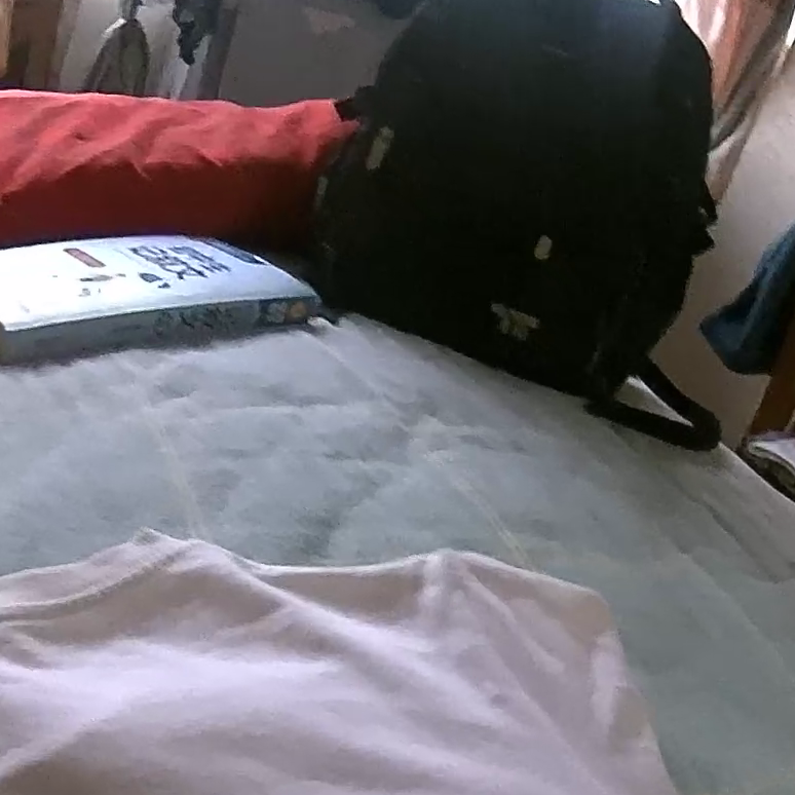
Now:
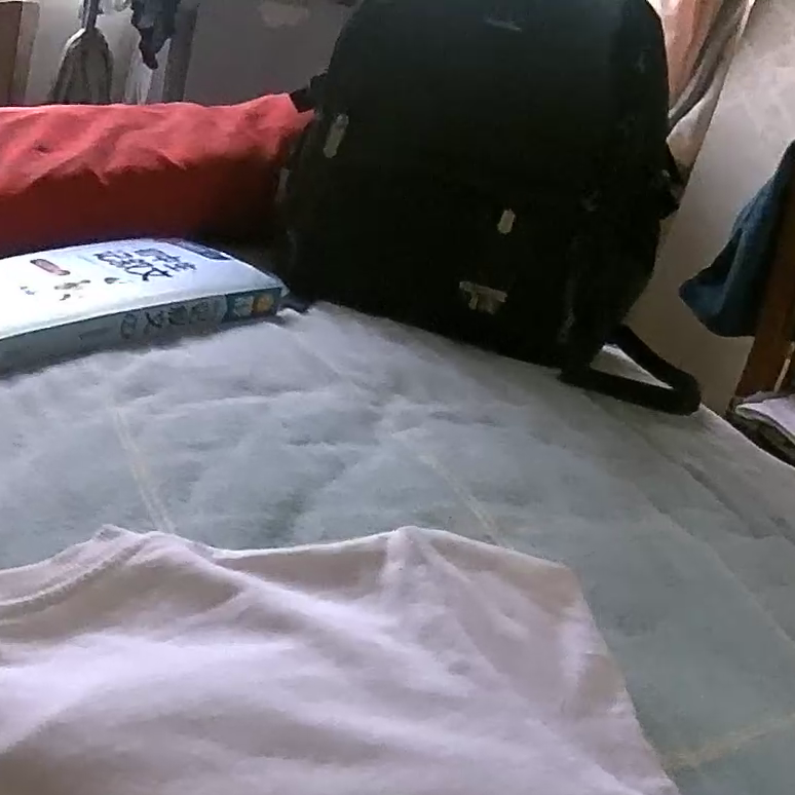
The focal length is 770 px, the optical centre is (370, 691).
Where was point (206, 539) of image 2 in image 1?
[244, 551]
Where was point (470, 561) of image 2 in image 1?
[510, 593]
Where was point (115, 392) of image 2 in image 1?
[149, 392]
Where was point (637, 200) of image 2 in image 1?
[673, 237]
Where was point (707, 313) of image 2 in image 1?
[725, 349]
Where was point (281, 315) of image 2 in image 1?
[314, 325]
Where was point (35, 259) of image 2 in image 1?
[69, 248]
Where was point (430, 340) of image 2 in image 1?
[460, 361]
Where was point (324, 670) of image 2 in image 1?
[365, 694]
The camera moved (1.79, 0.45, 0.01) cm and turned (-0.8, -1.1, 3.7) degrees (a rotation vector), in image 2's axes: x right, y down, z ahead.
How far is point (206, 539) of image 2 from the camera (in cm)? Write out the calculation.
Same point in image 1: (244, 551)
Lens distortion: small
With the camera's turn undone = (244, 551) rotated by (0.8, 1.1, -3.7) degrees = (250, 548)
Parallax in x = 250 - 206 = 44 px
Pixels from centre = 250 - 370 = -120 px
Depth = (focal length * move right - pixels from centre * move ahead) / parallax = (770 * 1.79 - (-120) * 0.01) / 44 = (1378.3 - (-1.2)) / 44 = 1379.5 / 44 = 31.4 cm
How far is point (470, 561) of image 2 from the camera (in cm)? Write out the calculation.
Same point in image 1: (510, 593)
Lens distortion: small
With the camera's turn undone = (510, 593) rotated by (0.8, 1.1, -3.7) degrees = (519, 572)
Parallax in x = 519 - 470 = 49 px
Pixels from centre = 519 - 370 = 149 px
Depth = (focal length * move right - pixels from centre * move ahead) / parallax = (770 * 1.79 - 149 * 0.01) / 49 = (1378.3 - 1.49) / 49 = 1376.81 / 49 = 28.1 cm
